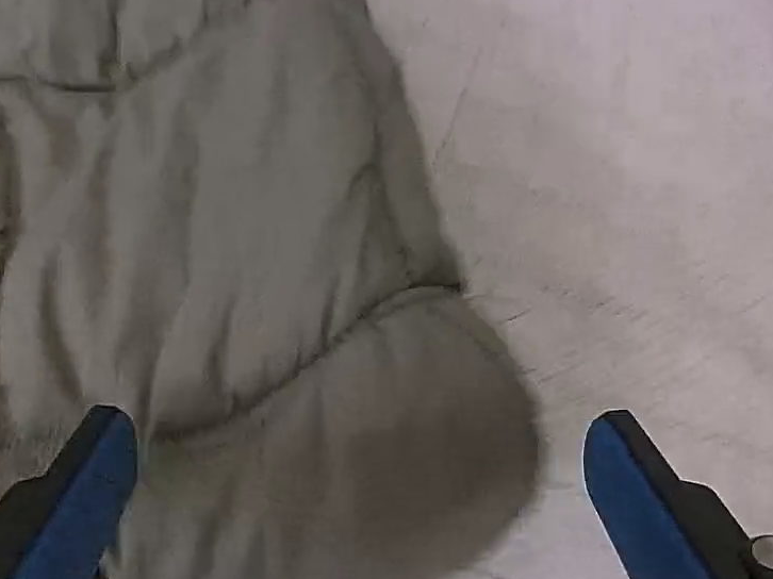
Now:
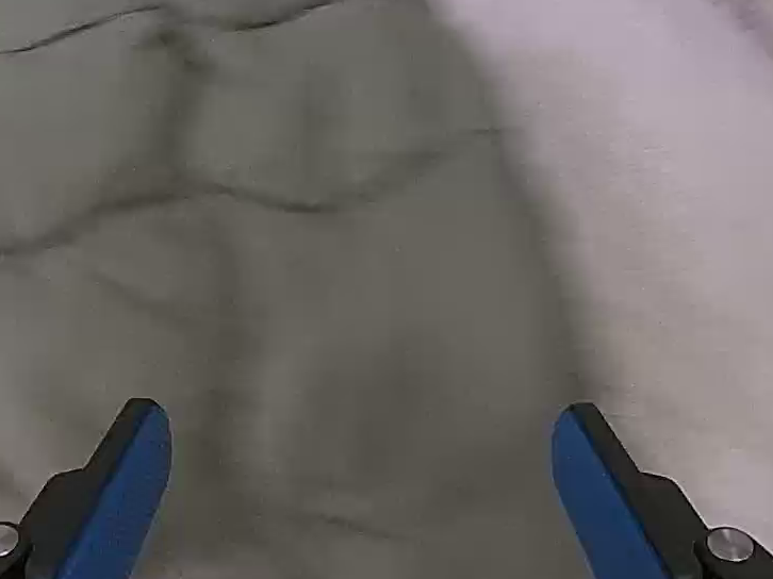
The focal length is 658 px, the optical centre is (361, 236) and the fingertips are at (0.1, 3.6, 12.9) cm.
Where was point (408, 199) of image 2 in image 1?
[202, 60]
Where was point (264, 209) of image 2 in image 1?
[46, 94]
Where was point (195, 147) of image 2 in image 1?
out of view
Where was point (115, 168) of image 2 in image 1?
out of view
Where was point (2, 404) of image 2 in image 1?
out of view
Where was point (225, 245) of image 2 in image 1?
[1, 138]
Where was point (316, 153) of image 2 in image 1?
[110, 31]
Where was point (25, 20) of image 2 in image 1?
out of view
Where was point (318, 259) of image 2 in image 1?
[97, 139]
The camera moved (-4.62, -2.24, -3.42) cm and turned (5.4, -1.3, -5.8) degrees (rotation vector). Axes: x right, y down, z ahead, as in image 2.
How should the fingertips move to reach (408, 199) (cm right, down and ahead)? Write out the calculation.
Same point in image 1: (202, 60)
Lens distortion: small
Without the rotation = (202, 60) rotated by (-5.4, 1.3, 5.8) degrees = (236, 112)
Disparity in x = 236 - 408 = -172 px
Pixels from centre = 236 - 361 = -125 px
Depth = (focal length × move right - pixels from centre × move ahead) / disparity = (658 × (-4.62) - (-125) × (-3.42)) / (-172) = (-3039.96 - 427.5) / (-172) = -3467.46 / (-172) = 20.2 cm
Right of the camera = (x - centre x) × depth / focal length = (408 - 361) × 20.2 / 658 = 1.4 cm
Down from the camera = (y - centre y) × depth / focal length = (199 - 236) × 20.2 / 658 = -1.1 cm
From the fingertips = (right, down, depth) - fingertips = (1.4, -1.1, 20.2) - (0.1, 3.6, 12.9) = (1.3, -4.7, 7.3) cm
Between the fingers? no
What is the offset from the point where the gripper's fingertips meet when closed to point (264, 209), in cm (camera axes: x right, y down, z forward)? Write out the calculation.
Same point in image 1: (46, 94)
Lens distortion: too large to triangulate
Depth ≈ 18.5 cm
Right of the camera = (x - centre x) × depth / focal length = (264 - 361) × 18.5 / 658 = -2.7 cm
Down from the camera = (y - centre y) × depth / focal length = (209 - 236) × 18.5 / 658 = -0.8 cm
From the fingertips = (right, down, depth) - fingertips = (-2.7, -0.8, 18.5) - (0.1, 3.6, 12.9) = (-2.8, -4.4, 5.6) cm
Between the fingers? no
